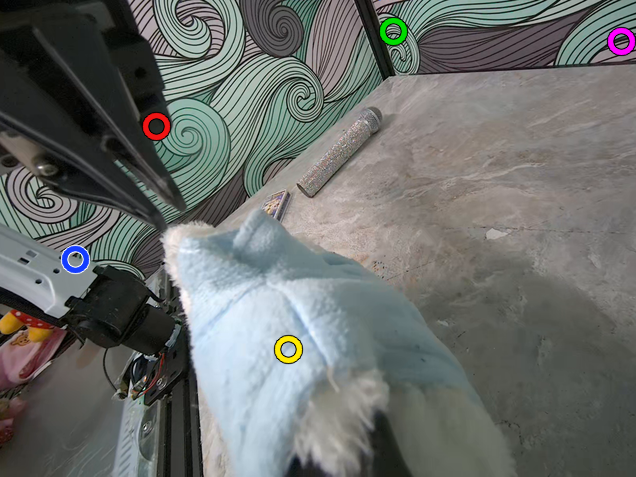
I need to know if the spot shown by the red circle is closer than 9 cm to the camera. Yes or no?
No
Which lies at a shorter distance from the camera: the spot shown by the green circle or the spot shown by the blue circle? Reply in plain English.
That would be the spot shown by the blue circle.
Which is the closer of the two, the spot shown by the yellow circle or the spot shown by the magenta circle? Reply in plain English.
The spot shown by the yellow circle, by the look of it.
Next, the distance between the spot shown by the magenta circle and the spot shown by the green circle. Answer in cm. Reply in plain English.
I'd say 48.1 cm.
